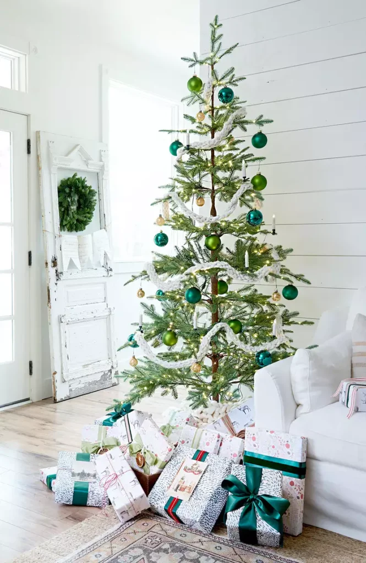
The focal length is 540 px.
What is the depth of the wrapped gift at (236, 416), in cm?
253.9
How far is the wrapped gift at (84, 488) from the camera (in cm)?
223.8
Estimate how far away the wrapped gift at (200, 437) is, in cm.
226.6
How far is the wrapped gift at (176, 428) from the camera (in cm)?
249.2
